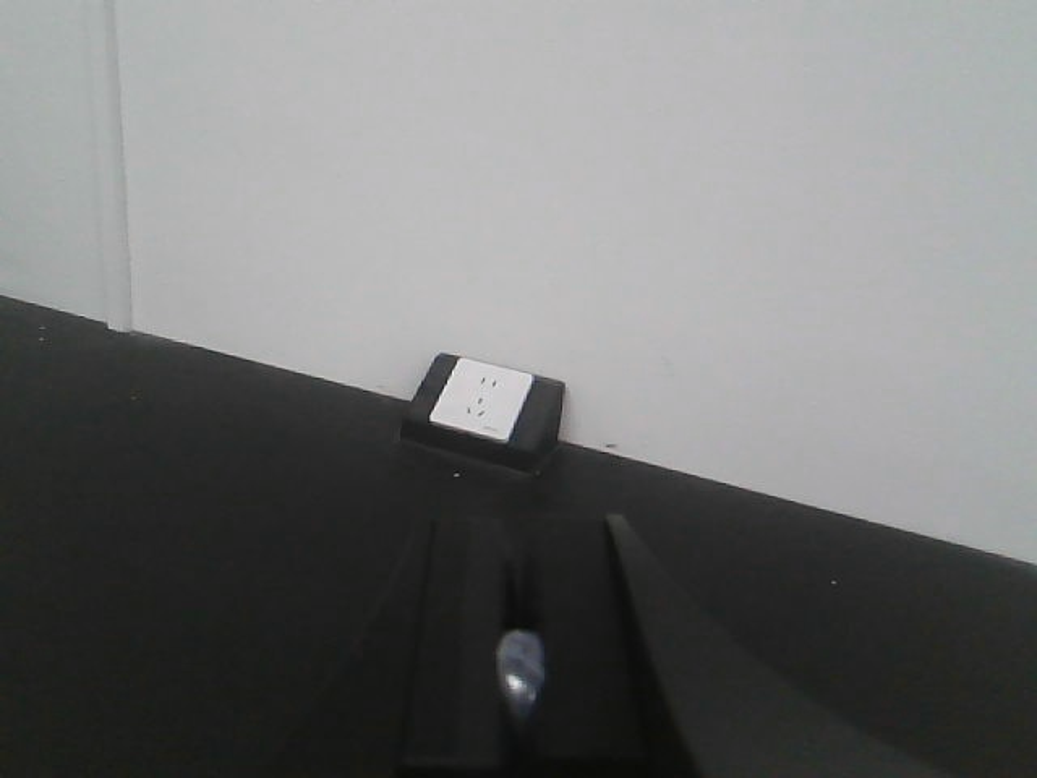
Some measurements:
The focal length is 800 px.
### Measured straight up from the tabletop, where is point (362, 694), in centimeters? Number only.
30.3

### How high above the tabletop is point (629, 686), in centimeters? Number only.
30.5

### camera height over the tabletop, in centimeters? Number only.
36.3

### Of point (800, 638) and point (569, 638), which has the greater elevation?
point (569, 638)

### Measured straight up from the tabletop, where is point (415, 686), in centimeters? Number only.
30.4

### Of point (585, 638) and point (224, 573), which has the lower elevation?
point (224, 573)

